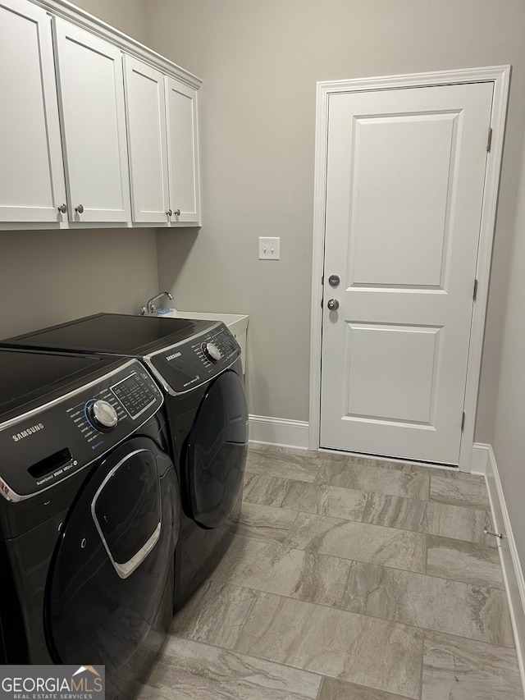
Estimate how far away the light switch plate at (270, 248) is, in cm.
298.2
